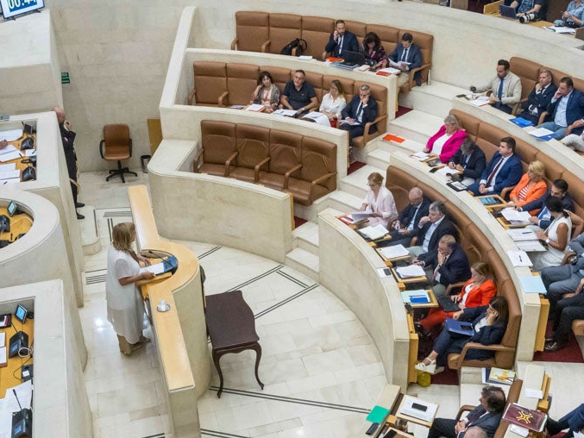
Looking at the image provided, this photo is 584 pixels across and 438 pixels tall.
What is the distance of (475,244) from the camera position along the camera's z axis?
811cm

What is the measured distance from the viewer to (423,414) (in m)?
6.23

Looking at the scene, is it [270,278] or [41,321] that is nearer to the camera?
[41,321]

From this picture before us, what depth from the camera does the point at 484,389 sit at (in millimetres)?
5802

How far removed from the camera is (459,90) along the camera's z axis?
11.5 m

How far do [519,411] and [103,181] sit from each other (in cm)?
981

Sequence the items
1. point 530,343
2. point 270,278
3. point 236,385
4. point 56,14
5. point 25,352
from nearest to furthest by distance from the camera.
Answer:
point 25,352 → point 530,343 → point 236,385 → point 270,278 → point 56,14

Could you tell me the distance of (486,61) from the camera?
36.6 ft

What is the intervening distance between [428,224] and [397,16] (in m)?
4.73

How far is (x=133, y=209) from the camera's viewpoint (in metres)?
8.46

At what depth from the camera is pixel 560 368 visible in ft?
22.7

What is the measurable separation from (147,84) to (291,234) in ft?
16.6

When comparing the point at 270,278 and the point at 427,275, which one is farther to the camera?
the point at 270,278

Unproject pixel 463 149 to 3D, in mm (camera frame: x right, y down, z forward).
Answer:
(2136, -861, 9457)

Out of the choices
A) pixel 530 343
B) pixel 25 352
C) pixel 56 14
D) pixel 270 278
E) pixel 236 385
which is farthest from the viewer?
pixel 56 14

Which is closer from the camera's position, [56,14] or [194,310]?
[194,310]

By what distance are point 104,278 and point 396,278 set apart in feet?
13.4

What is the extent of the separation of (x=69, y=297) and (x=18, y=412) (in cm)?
229

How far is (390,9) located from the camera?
39.8ft

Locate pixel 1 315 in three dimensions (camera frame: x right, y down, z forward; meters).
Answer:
(-2.27, 0.77, 6.32)

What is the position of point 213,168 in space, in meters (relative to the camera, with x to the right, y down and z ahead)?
(-1.13, -0.73, 11.52)

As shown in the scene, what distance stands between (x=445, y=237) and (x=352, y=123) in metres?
3.32

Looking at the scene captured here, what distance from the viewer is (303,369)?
27.4ft
